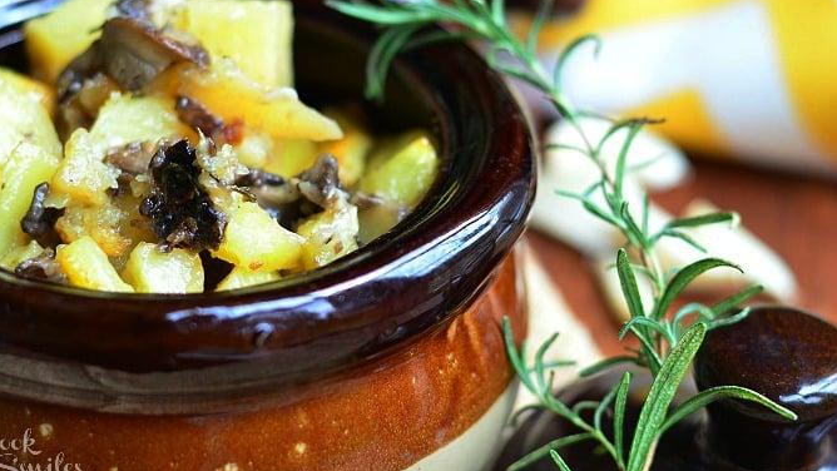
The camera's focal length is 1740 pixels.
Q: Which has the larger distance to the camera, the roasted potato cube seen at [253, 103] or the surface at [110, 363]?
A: the roasted potato cube seen at [253, 103]
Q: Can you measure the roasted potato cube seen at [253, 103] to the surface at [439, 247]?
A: 5.0 centimetres
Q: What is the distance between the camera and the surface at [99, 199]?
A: 27.1 centimetres
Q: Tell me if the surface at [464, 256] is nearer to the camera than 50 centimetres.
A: yes
